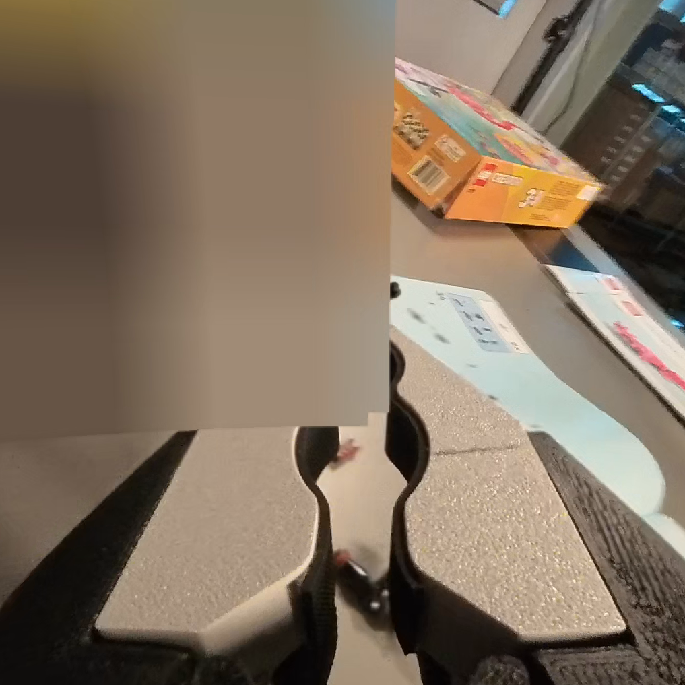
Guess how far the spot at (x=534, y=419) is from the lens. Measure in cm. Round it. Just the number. 28
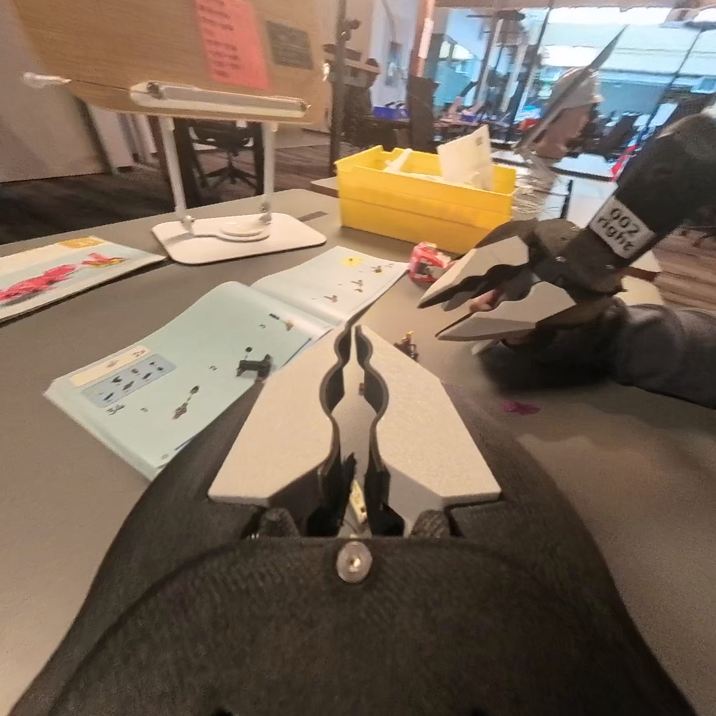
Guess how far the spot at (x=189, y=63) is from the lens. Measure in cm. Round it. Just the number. 32
